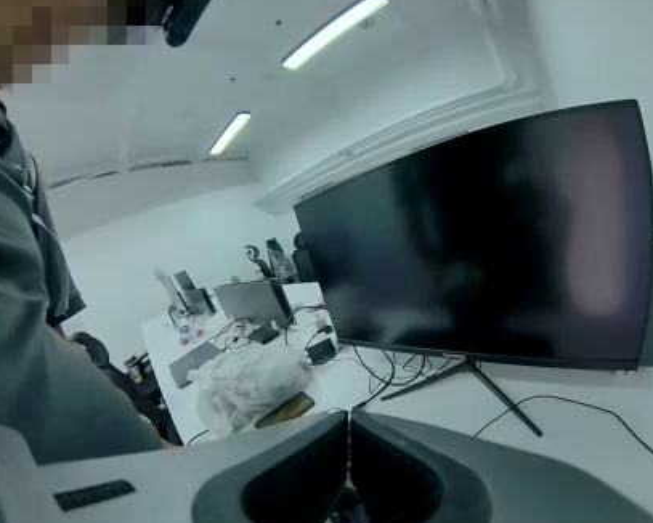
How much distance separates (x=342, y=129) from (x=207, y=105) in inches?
75.35

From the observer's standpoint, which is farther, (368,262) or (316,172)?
(316,172)

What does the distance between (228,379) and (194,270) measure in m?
3.891

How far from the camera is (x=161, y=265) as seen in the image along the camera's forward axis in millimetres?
3577

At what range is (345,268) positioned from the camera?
50.3cm

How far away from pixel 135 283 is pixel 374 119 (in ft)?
13.704

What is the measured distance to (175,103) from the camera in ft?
8.783

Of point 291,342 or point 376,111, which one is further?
point 376,111

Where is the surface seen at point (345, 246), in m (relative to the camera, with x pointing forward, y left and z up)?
(0.483, -0.038, 0.031)

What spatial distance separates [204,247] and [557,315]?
454.3cm

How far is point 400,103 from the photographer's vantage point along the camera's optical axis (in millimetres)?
2664

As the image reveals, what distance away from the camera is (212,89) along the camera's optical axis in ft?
8.874

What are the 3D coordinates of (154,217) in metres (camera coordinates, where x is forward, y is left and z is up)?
(3.629, 2.833, 0.777)

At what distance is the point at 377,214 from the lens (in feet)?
1.347

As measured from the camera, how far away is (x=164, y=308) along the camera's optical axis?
3493mm

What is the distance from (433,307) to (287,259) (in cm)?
346.3

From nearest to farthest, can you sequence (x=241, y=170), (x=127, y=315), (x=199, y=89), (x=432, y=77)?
(x=432, y=77) → (x=199, y=89) → (x=127, y=315) → (x=241, y=170)

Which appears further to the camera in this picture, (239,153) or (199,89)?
(239,153)

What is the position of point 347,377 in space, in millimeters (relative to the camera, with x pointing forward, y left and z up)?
(604, -53, -314)

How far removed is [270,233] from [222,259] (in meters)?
1.124

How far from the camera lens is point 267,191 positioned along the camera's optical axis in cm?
481.1

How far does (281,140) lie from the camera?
4.131 meters

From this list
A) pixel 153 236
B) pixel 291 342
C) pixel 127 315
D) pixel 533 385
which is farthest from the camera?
pixel 153 236
